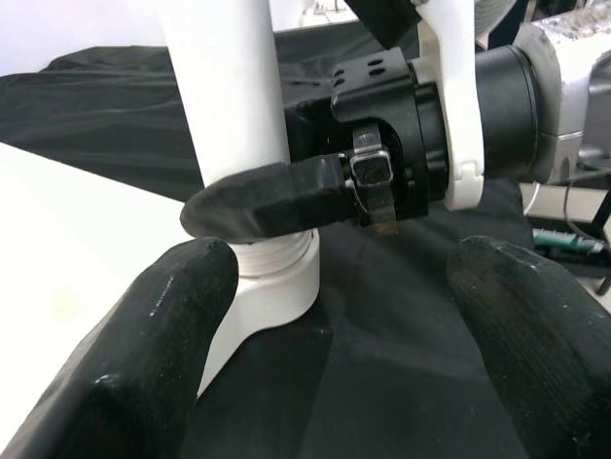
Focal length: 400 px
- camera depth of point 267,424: 169 millimetres
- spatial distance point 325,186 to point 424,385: 106 millimetres
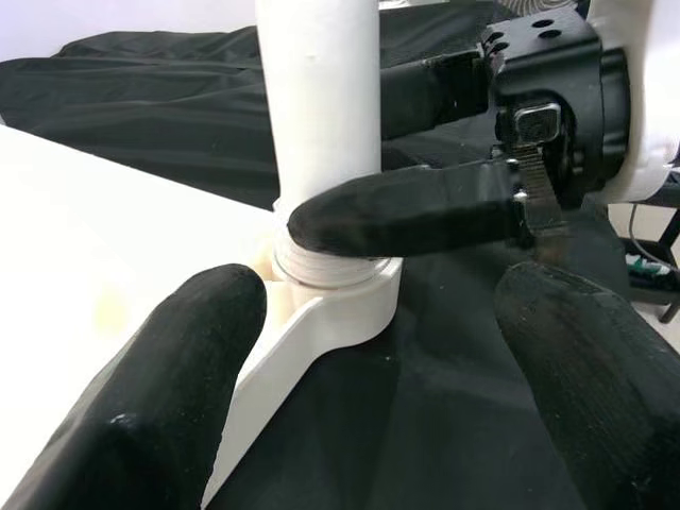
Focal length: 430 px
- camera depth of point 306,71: 124 millimetres
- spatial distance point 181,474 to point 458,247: 88 millimetres
